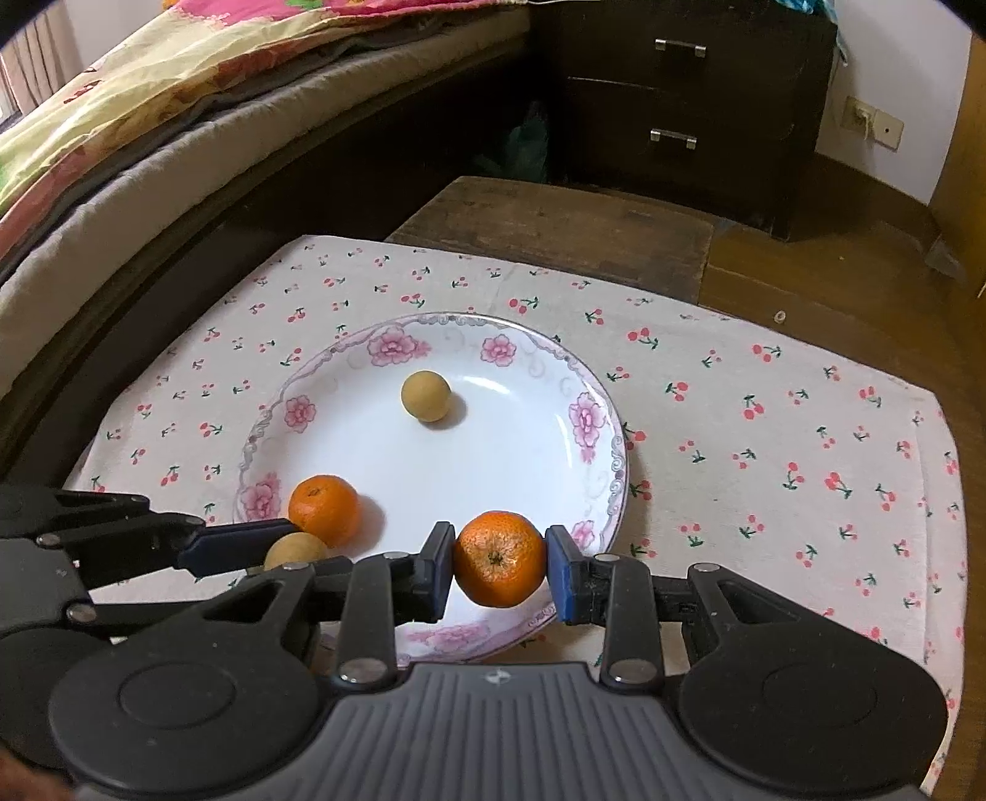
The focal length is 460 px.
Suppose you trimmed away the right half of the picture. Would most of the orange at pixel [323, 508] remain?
Yes
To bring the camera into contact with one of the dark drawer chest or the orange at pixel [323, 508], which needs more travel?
The dark drawer chest
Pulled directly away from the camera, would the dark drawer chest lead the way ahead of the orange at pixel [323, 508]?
Yes
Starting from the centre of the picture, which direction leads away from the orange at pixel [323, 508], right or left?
Right
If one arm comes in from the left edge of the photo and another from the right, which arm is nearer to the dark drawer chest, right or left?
Right
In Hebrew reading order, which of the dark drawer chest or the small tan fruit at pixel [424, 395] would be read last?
The small tan fruit
